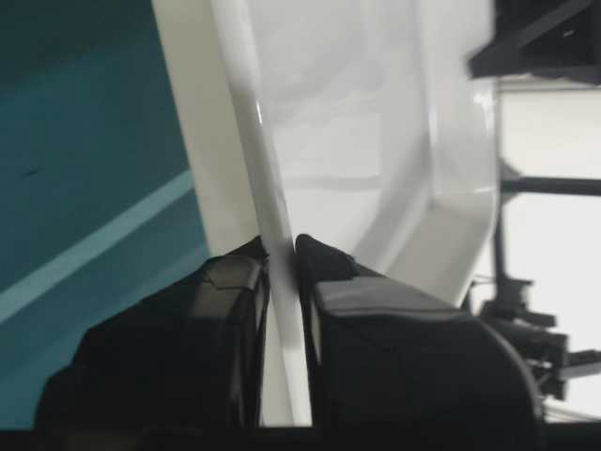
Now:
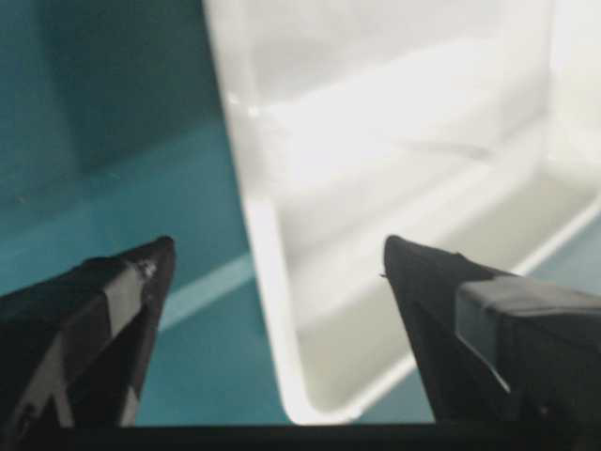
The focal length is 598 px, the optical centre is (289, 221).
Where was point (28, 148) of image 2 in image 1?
out of view
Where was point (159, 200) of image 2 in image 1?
out of view
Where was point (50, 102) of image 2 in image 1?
out of view
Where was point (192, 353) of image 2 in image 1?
out of view
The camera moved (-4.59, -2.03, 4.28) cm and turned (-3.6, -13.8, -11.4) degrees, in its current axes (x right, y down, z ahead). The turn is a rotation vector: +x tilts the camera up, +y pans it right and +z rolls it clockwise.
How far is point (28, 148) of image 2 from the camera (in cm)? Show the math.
Same point in image 1: out of view, so can't triangulate
Estimated depth ≈ 18.2 cm
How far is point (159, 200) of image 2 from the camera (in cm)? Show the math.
Same point in image 1: out of view, so can't triangulate
Estimated depth ≈ 21.7 cm
